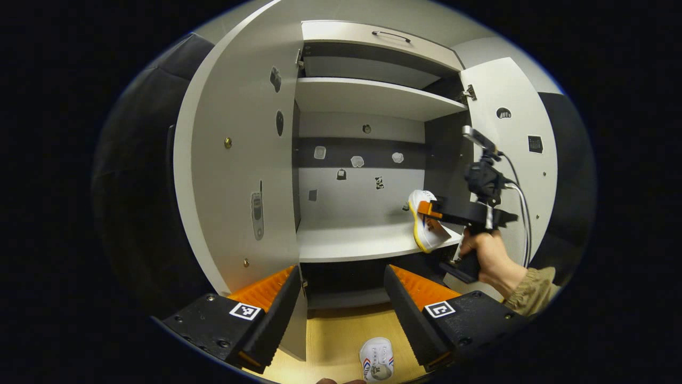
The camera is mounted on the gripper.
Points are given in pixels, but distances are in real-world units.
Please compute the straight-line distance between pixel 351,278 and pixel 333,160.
43.8 centimetres.

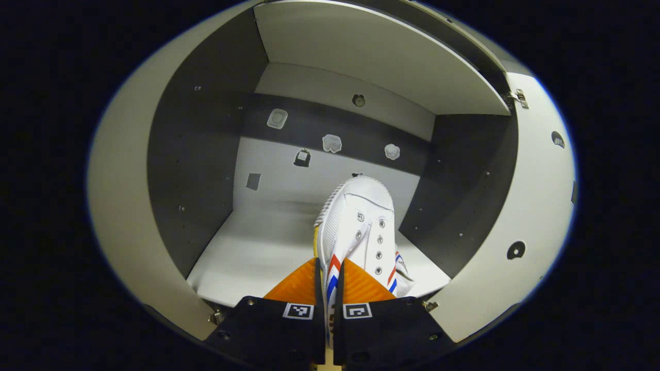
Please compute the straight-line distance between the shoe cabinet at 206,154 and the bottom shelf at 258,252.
20.0 centimetres.

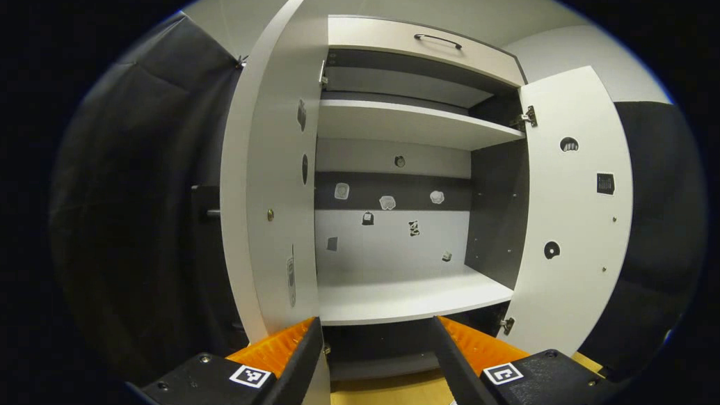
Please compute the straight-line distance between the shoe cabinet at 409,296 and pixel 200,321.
75.4 centimetres.

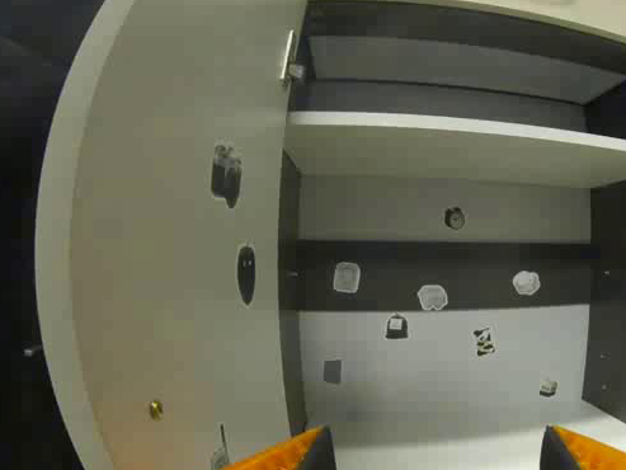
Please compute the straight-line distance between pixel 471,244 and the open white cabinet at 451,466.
34.1 centimetres.

